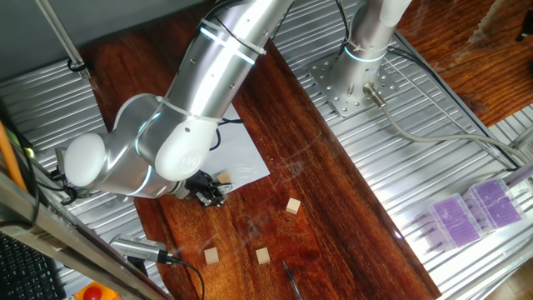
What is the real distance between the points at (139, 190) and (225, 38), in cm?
35.4
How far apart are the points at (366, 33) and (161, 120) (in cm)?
62.5
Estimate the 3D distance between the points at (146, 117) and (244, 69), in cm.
18.5
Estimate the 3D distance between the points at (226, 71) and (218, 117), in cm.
7.9
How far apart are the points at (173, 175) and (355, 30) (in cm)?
65.7
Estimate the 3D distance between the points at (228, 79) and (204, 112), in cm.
6.4
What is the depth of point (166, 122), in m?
0.62
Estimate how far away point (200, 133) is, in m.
0.62
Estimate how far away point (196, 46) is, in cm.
60.4
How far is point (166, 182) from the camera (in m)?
0.79
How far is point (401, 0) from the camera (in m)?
0.90
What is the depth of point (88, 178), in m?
0.65
